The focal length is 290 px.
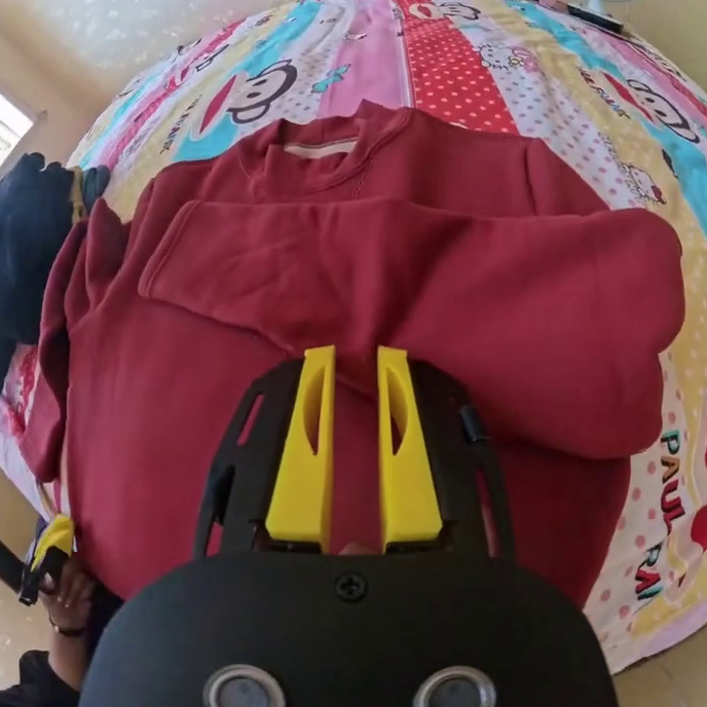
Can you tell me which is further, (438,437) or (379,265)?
(379,265)

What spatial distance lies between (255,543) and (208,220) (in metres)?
0.28

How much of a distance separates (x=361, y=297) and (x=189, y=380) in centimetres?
14.9

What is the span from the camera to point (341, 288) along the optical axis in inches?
7.73

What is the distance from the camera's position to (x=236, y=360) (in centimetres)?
20.4

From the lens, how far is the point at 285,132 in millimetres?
281

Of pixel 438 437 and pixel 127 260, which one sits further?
pixel 127 260

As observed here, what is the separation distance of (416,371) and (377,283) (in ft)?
0.31

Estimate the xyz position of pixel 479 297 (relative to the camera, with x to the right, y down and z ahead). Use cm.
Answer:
(7.7, -3.5, 16.7)

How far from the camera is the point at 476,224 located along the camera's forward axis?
0.593 ft

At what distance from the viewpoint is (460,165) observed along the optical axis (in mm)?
208

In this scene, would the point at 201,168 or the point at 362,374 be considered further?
the point at 201,168

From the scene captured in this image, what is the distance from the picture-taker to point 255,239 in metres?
0.23

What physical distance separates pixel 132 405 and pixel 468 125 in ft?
1.42

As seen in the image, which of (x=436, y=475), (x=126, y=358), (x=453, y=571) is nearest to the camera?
(x=453, y=571)

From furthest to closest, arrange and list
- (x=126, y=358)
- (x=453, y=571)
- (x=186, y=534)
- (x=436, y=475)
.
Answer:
(x=126, y=358) > (x=186, y=534) > (x=436, y=475) > (x=453, y=571)

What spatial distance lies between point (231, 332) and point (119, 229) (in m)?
0.27

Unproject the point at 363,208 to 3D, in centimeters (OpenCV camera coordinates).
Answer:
(0.7, -10.9, 20.1)

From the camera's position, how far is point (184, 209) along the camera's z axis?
0.25m

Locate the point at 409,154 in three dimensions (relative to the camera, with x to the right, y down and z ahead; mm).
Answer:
(48, -170, 211)

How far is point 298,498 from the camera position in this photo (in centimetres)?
6.4

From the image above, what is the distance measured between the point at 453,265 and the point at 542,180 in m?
0.12

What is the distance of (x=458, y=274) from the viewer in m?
0.17
